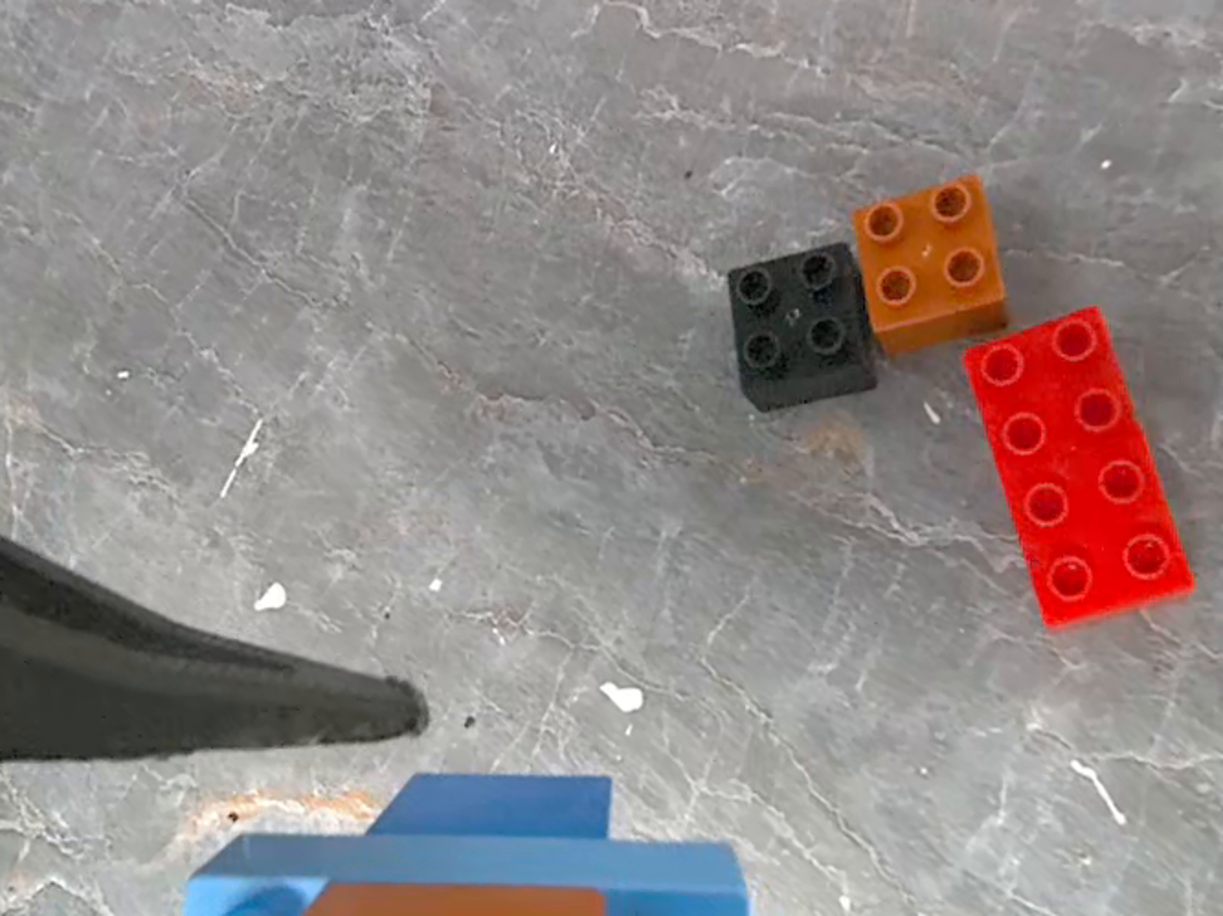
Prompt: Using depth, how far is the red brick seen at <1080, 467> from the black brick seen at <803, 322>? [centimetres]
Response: 7.4 cm

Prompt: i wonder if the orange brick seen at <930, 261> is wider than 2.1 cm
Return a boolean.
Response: True

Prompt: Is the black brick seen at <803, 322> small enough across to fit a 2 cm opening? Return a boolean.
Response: False

